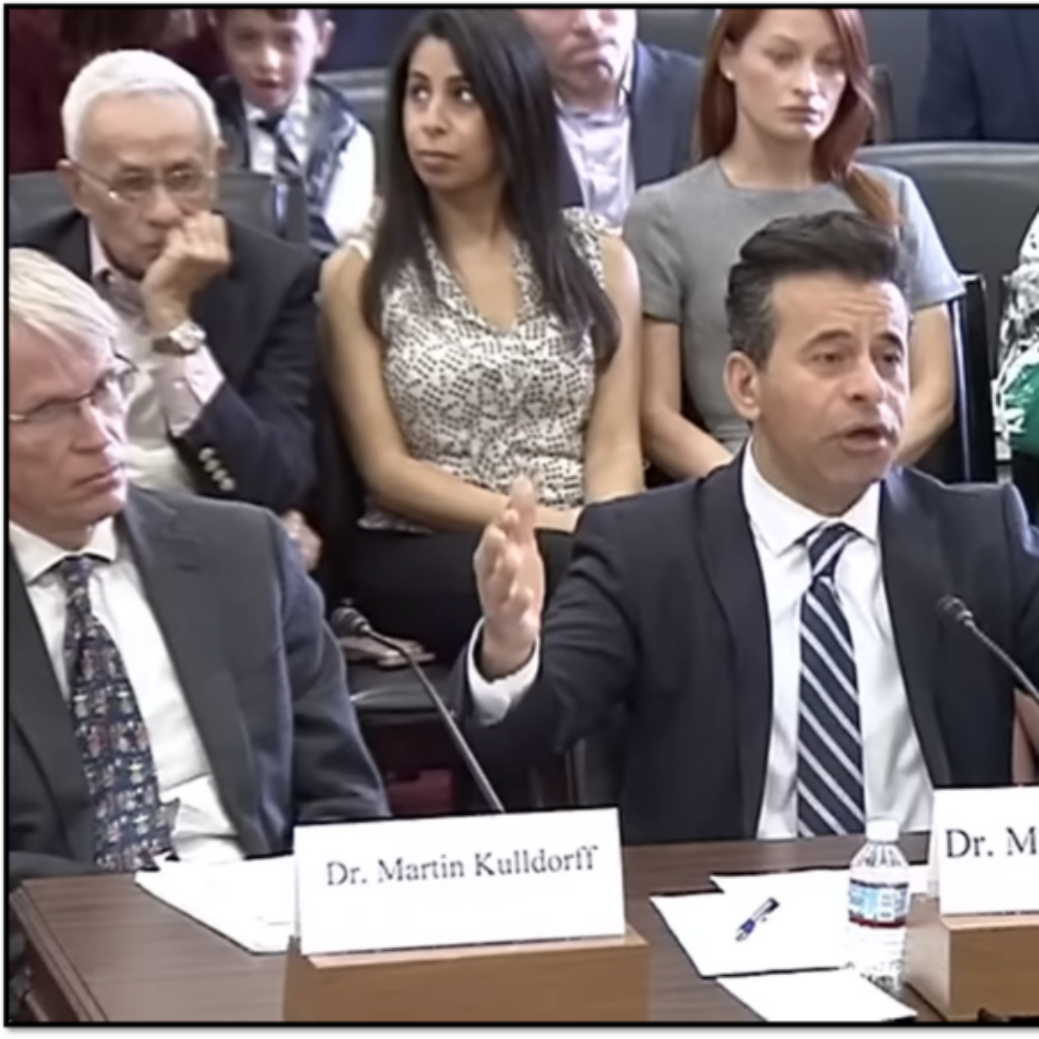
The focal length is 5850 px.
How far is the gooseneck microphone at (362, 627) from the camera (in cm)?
446.5
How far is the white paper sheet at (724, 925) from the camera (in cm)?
425.4
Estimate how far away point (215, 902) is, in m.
4.50
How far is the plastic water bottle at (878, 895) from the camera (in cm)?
410.5
